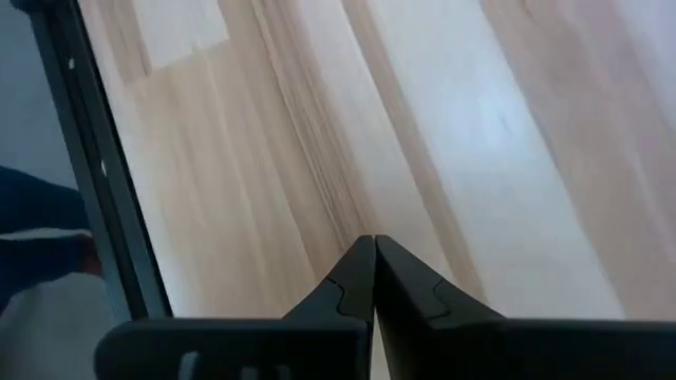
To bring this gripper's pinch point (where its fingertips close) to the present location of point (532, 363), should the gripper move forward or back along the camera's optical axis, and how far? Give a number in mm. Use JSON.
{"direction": "back", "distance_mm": 73}

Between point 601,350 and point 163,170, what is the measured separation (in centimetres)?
12.9

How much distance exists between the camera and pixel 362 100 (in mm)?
116

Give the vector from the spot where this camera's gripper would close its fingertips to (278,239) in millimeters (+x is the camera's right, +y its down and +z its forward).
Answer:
(-33, -3, 6)

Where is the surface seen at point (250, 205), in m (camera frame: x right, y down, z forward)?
(-0.032, 0.004, 0.119)

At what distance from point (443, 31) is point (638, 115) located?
65 millimetres

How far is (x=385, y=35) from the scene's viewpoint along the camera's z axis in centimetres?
12.0

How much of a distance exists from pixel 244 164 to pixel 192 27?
2.21 inches

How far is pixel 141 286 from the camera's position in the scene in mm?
123

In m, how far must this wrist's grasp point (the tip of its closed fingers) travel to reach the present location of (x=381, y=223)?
0.009

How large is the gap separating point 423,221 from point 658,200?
6.8cm

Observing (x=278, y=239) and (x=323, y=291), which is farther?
(x=278, y=239)

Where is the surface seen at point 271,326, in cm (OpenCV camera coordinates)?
(-0.7, 1.4, 3.6)

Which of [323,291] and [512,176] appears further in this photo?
[512,176]

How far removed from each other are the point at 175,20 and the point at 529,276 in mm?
151

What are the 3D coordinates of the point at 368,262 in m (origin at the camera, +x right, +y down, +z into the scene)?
(0.006, 0.017, 0.085)

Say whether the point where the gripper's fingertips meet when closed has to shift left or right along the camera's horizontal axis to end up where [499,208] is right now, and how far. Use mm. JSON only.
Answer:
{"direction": "right", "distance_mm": 37}

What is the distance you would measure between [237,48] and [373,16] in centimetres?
5.0

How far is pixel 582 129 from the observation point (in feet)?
0.34

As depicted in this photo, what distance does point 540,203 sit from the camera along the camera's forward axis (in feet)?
0.34

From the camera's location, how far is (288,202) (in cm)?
11.6

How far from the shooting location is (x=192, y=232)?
0.393 ft

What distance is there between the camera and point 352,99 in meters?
0.12

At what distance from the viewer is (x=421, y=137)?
111mm

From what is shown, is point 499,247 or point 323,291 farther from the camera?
point 499,247
